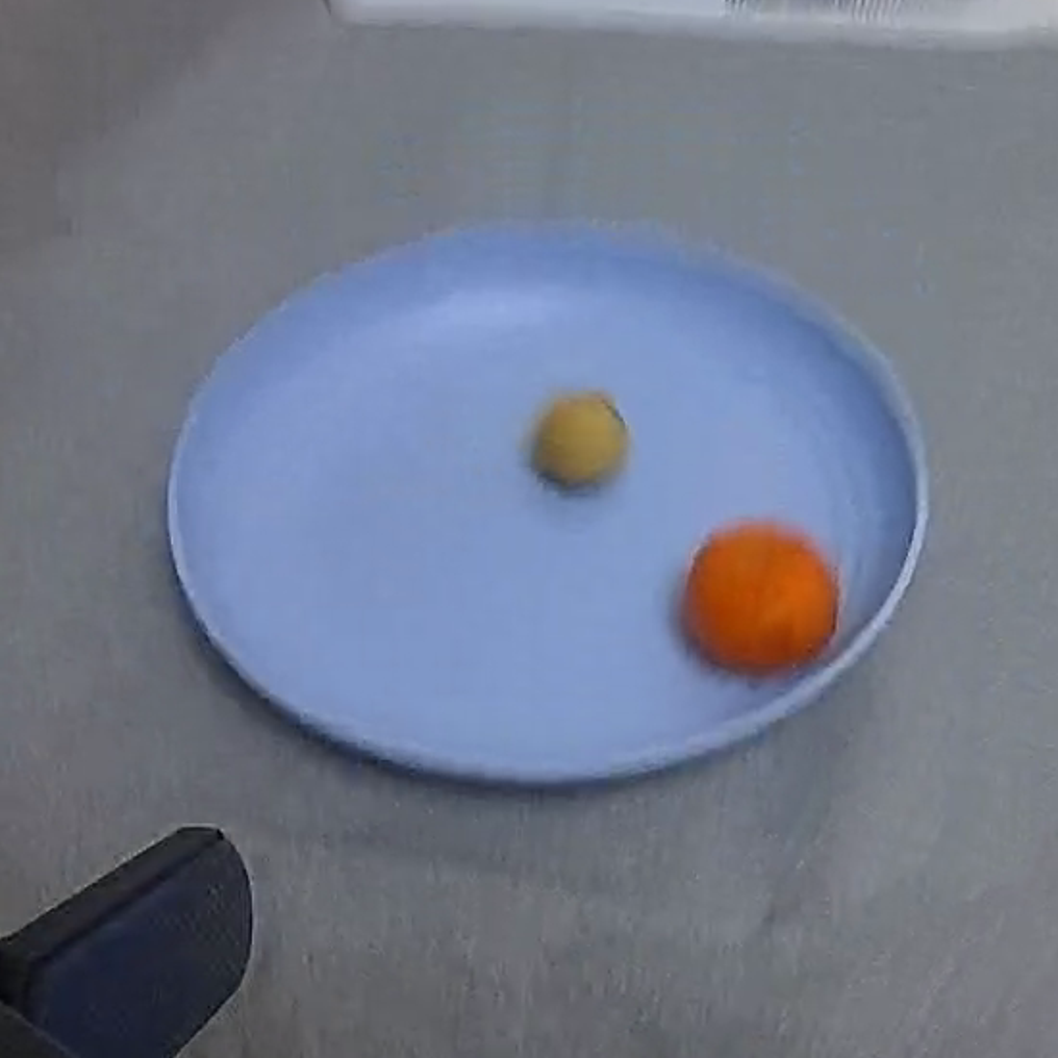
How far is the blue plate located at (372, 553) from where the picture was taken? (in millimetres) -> 375 mm, roughly.
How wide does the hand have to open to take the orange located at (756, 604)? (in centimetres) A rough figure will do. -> Somewhere near 4 cm.
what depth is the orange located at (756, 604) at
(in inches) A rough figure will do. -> It's 14 in away.
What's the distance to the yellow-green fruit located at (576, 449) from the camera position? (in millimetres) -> 390 mm, roughly.
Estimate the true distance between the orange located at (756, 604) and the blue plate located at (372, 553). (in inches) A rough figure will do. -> About 4 in apart.
